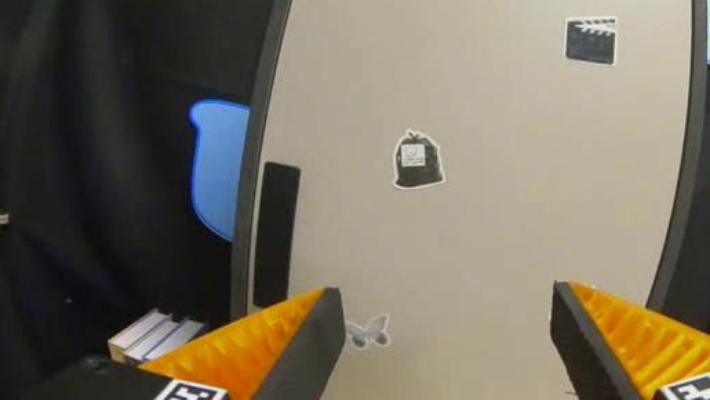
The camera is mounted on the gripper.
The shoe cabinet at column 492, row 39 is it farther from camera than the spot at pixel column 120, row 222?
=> No.
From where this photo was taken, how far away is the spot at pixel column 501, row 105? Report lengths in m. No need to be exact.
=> 0.25 m or so.
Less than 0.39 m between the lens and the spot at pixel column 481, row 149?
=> Yes.
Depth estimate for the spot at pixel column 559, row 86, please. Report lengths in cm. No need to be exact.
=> Estimated at 24 cm.
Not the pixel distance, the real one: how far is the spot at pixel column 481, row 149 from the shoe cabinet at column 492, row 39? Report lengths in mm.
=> About 76 mm apart.
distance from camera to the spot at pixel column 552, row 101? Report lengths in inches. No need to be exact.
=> Looks like 9 in.
